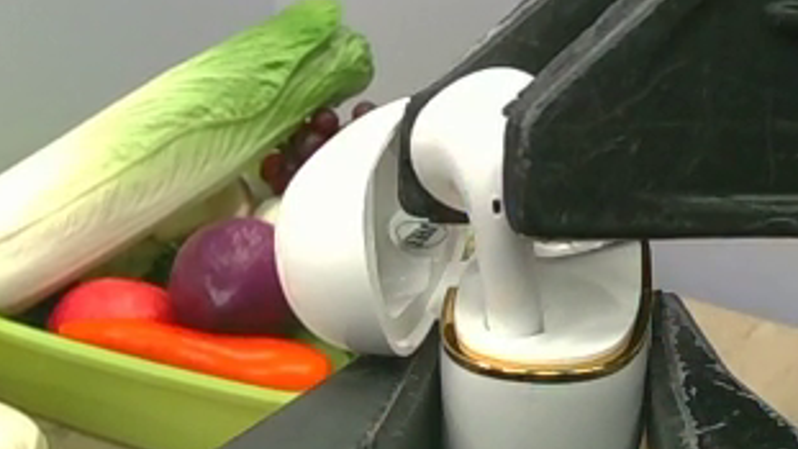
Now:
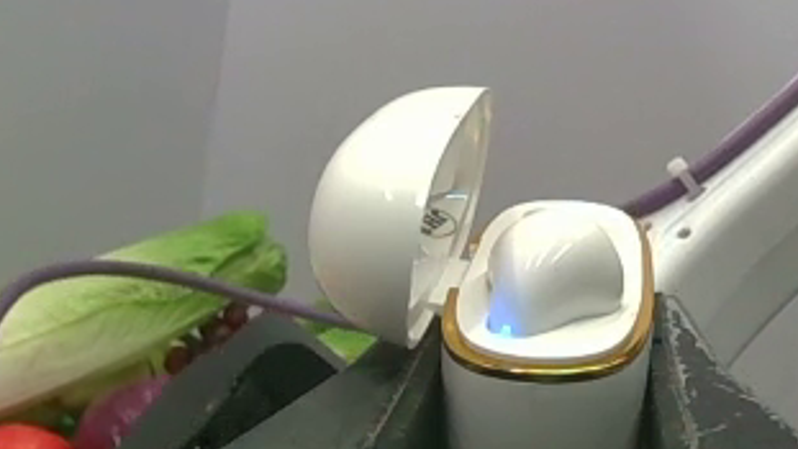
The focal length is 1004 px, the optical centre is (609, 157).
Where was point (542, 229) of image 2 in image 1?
moved
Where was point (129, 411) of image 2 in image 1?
[220, 258]
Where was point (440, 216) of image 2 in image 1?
moved
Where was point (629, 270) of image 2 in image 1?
moved
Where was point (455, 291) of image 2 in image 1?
moved
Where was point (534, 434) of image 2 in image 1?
moved
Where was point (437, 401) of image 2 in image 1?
on the gripper
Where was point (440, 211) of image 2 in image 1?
moved
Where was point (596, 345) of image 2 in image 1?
moved
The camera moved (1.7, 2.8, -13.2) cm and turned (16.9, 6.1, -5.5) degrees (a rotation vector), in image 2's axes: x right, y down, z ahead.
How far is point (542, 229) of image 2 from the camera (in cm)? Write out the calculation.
Match in image 1: it moved, so can't triangulate
Depth ≈ 11.4 cm
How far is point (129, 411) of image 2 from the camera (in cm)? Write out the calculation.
Match in image 1: (220, 258)
Lens distortion: small
Without the rotation = (220, 258) rotated by (-16.9, -6.1, 5.5) degrees = (31, 540)
Parallax in y = 540 - 411 = 129 px
Pixels from centre = 540 - 157 = 383 px
Depth = (focal length * move down - pixels from centre * move ahead) / parallax = (1004 * 2.8 - 383 * (-13.2)) / 129 = (2811.2 - (-5055.6)) / 129 = 7866.8 / 129 = 61.0 cm
